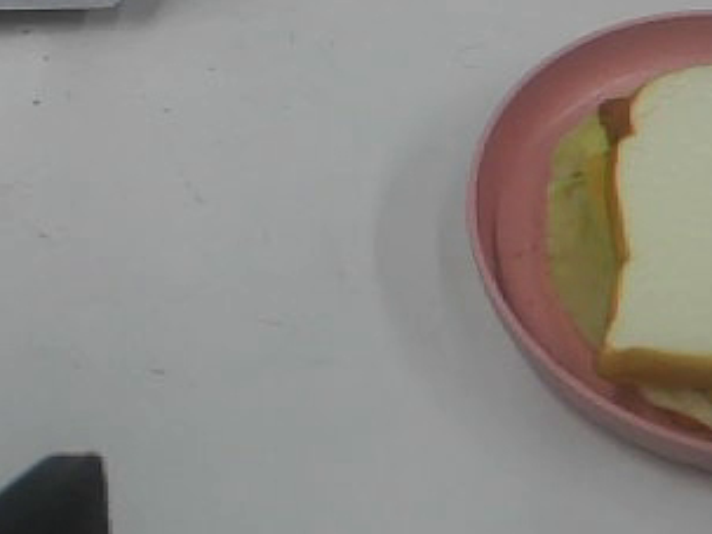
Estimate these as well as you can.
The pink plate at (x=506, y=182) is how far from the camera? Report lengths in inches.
It's 17in away.

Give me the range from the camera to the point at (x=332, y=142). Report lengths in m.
Approximately 0.49m.

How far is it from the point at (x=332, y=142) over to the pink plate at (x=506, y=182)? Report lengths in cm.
About 8cm, straight-line.

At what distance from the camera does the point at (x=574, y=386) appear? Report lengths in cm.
The depth is 38cm.

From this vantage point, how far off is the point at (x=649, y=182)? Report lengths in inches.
Somewhere near 15in.

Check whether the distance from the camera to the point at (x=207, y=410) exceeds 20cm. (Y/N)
Y

